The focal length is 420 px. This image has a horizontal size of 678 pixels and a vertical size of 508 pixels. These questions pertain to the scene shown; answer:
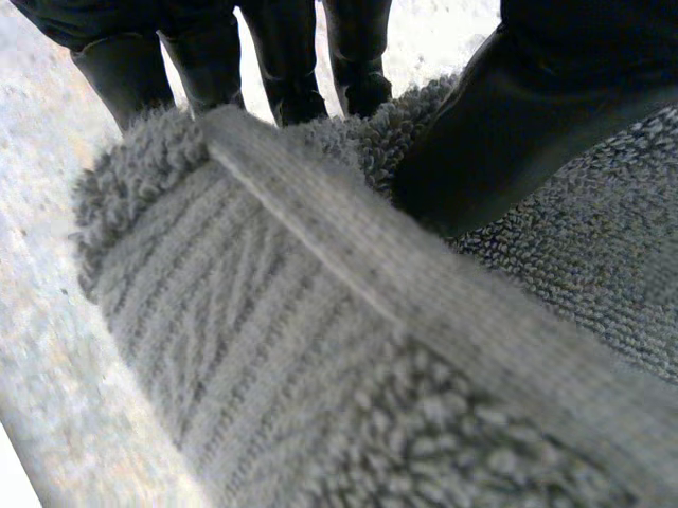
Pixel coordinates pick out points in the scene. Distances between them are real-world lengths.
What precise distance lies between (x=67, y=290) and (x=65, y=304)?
0.018m

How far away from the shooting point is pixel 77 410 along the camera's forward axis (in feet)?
1.716

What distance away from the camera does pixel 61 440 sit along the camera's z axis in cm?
51.6

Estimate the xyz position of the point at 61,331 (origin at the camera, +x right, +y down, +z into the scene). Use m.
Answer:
(-0.358, 0.096, 0.531)

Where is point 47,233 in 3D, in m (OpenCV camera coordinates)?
(-0.385, -0.032, 0.542)

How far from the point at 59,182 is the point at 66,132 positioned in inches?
2.75

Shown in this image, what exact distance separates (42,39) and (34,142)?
0.150 metres

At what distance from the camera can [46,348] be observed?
52.5cm

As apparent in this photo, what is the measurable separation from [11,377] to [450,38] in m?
0.813

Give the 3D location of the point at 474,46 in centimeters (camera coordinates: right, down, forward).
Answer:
(22.8, -36.1, 70.4)

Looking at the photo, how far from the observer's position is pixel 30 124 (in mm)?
556

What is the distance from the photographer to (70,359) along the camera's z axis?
529 mm

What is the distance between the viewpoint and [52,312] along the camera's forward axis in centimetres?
53.2

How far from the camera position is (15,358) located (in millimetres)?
518

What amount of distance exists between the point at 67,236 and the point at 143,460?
0.308m

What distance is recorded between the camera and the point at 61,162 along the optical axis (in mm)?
556

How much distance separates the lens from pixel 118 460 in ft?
1.724

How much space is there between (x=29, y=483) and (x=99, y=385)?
0.443 feet
